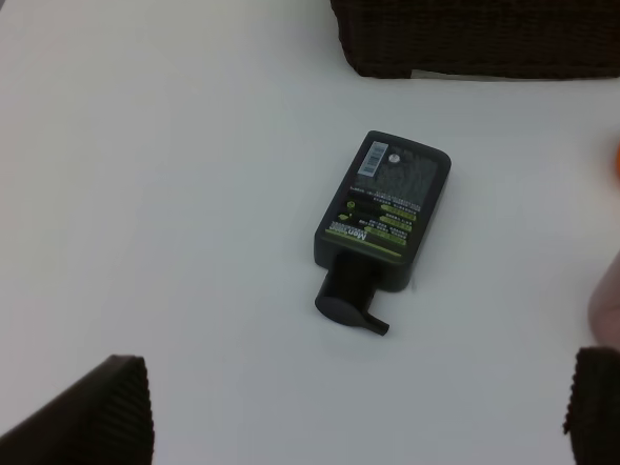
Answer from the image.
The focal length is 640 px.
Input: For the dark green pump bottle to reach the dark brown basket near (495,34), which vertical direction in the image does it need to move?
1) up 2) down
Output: 1
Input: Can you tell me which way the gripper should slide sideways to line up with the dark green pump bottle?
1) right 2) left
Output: 1
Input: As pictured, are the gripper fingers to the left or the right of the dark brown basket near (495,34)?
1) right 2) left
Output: 2
